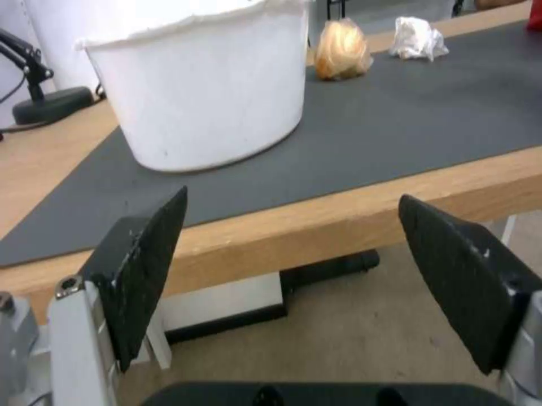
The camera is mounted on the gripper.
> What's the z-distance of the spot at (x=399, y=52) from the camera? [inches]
Roughly 18.0 inches from the viewpoint.
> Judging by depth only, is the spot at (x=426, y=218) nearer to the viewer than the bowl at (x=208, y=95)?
Yep.
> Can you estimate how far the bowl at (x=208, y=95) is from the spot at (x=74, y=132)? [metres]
About 0.344 metres apart.
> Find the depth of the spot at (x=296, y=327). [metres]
That's 1.054 metres.
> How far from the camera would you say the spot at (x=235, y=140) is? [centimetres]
Close to 22.7 centimetres.
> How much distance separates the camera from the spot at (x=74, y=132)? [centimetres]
Its depth is about 42.6 centimetres.
